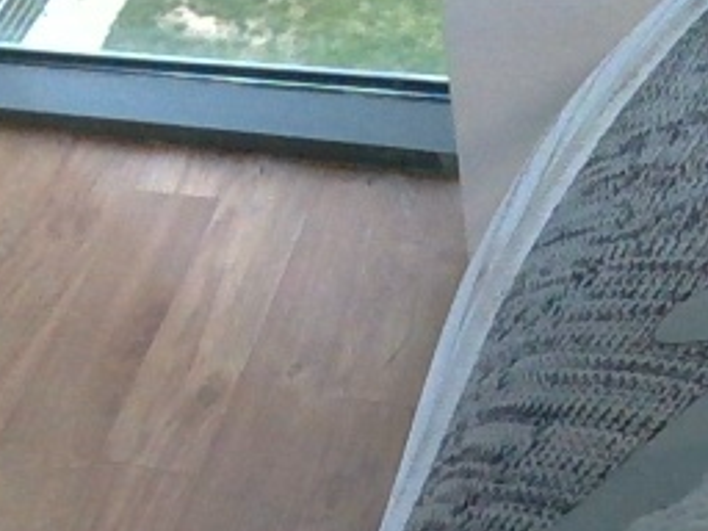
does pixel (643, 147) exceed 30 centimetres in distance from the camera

no

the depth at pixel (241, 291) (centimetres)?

about 108.3 centimetres

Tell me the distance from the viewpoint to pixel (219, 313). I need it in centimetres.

about 106.9 centimetres

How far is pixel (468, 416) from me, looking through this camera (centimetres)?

about 10.9 centimetres

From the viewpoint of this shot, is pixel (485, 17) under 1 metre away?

yes

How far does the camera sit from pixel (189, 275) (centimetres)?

about 111.1 centimetres

